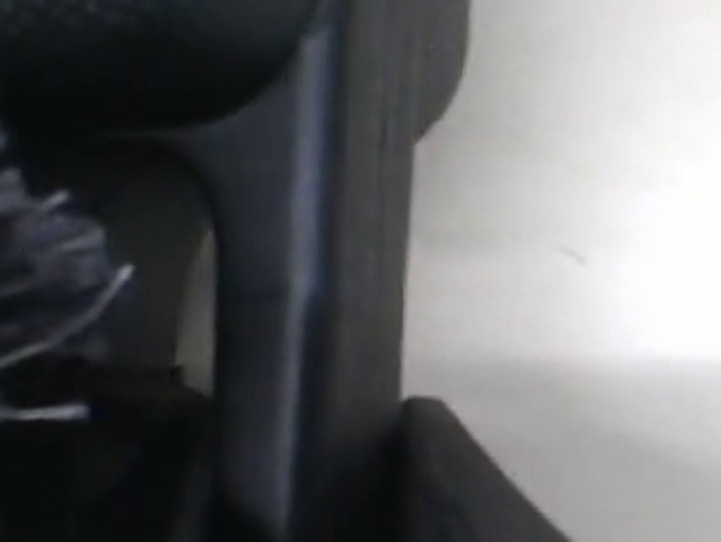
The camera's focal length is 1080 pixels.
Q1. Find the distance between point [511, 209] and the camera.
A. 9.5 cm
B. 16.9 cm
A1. B

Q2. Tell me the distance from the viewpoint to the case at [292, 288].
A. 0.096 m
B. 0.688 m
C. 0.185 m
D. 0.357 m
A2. A

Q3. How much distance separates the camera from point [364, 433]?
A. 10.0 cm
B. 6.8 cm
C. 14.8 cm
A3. A

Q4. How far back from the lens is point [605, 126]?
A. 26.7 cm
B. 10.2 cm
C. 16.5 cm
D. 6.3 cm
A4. C

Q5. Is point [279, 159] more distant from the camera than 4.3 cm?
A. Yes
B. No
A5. A

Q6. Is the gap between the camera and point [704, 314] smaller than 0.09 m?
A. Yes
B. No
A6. B

